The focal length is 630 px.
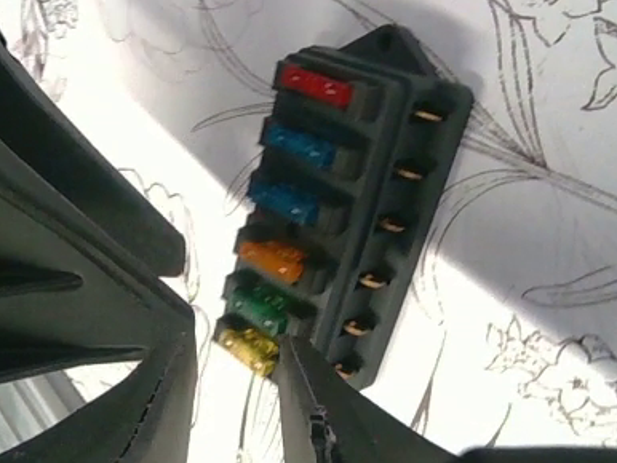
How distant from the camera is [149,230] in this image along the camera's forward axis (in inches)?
7.41

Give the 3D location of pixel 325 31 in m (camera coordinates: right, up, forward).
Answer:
(0.005, 0.060, 0.195)

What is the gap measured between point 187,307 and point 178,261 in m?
0.04

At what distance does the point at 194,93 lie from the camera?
23.1cm

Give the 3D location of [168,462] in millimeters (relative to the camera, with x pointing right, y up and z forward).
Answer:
(-23, -37, 97)

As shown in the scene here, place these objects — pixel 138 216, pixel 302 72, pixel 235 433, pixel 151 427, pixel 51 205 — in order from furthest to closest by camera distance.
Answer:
1. pixel 235 433
2. pixel 138 216
3. pixel 302 72
4. pixel 51 205
5. pixel 151 427

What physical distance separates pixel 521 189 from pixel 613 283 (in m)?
0.03

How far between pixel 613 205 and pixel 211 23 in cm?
14.2

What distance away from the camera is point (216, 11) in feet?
0.72

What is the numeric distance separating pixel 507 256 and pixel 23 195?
0.392 feet

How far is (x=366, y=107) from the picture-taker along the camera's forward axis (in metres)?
0.15

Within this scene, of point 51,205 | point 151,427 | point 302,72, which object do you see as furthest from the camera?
point 302,72

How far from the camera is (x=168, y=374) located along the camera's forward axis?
4.22 inches

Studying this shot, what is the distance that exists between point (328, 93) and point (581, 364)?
0.09 m

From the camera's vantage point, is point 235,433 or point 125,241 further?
point 235,433

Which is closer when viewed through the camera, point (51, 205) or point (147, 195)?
point (51, 205)

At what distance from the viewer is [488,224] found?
0.17 metres

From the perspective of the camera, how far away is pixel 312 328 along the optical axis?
170mm

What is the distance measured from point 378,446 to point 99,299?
0.294 ft

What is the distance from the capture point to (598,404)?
0.16m

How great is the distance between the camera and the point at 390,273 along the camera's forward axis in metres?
0.18

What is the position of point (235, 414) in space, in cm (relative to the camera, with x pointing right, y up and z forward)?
(-2.8, -7.0, 23.6)
